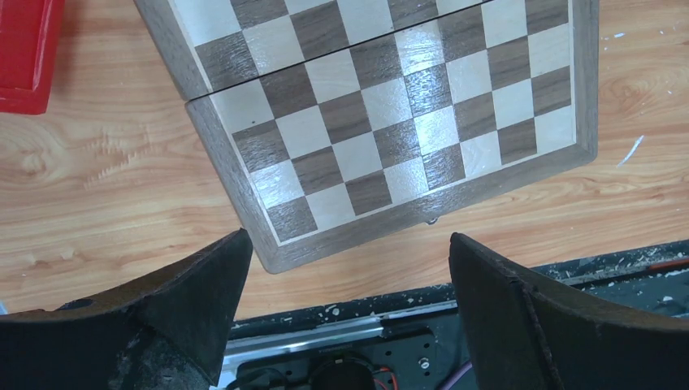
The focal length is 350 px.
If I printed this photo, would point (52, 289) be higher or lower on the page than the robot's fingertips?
lower
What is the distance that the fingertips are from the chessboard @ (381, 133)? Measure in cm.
12.4 centimeters
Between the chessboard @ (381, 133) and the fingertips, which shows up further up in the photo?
the chessboard @ (381, 133)
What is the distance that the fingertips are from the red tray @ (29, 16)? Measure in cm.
22.2 centimeters
